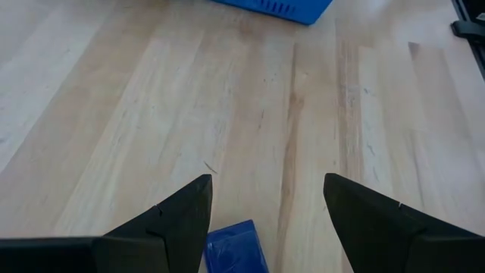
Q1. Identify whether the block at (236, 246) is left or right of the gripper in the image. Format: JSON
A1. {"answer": "left"}

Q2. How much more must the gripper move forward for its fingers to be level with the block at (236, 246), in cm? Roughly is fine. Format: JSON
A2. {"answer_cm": 2}

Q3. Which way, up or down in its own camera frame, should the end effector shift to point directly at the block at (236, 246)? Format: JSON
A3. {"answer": "down"}

